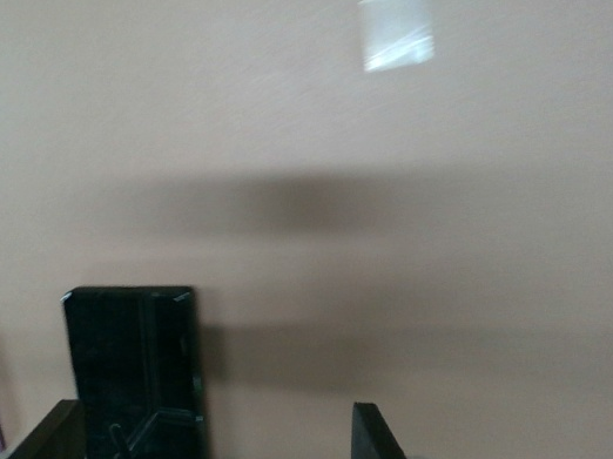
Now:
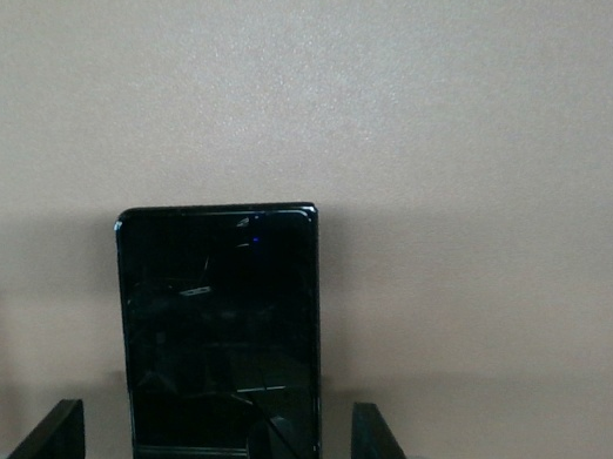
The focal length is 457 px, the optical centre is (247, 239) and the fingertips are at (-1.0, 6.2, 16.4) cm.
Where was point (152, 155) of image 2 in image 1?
[88, 251]
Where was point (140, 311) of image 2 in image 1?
[81, 356]
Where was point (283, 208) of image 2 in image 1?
[167, 291]
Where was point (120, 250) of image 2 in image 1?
[66, 317]
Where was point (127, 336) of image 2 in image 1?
[75, 372]
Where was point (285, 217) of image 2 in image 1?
[166, 301]
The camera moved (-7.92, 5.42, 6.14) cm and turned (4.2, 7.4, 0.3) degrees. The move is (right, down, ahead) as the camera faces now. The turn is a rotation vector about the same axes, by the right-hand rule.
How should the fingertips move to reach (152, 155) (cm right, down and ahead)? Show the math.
In image 1: (88, 251)
Lens distortion: small
With the camera's turn undone = (88, 251) rotated by (-4.2, -7.4, -0.3) degrees = (17, 287)
Shift in x = 17 - 152 = -135 px
Pixels from centre = 17 - 247 = -230 px
Depth = (focal length * move right - pixels from centre * move ahead) / shift = (457 * (-7.92) - (-230) * 6.14) / (-135) = (-3619.44 - (-1412.2)) / (-135) = -2207.24 / (-135) = 16.3 cm
Right of the camera = (x - centre x) * depth / focal length = (152 - 247) * 16.3 / 457 = -3.4 cm
Down from the camera = (y - centre y) * depth / focal length = (155 - 239) * 16.3 / 457 = -3.0 cm
From the fingertips = (right, down, depth) - fingertips = (-3.4, -3.0, 16.3) - (-1.0, 6.2, 16.4) = (-2.4, -9.2, -0.1) cm
Between the fingers? no
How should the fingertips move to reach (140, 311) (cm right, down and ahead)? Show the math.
In image 1: (81, 356)
Lens distortion: small
With the camera's turn undone = (81, 356) rotated by (-4.2, -7.4, -0.3) degrees = (6, 402)
Shift in x = 6 - 140 = -134 px
Pixels from centre = 6 - 247 = -241 px
Depth = (focal length * move right - pixels from centre * move ahead) / shift = (457 * (-7.92) - (-241) * 6.14) / (-134) = (-3619.44 - (-1479.74)) / (-134) = -2139.7 / (-134) = 16.0 cm
Right of the camera = (x - centre x) * depth / focal length = (140 - 247) * 16.0 / 457 = -3.7 cm
Down from the camera = (y - centre y) * depth / focal length = (311 - 239) * 16.0 / 457 = 2.5 cm
From the fingertips = (right, down, depth) - fingertips = (-3.7, 2.5, 16.0) - (-1.0, 6.2, 16.4) = (-2.7, -3.7, -0.4) cm
Between the fingers? no
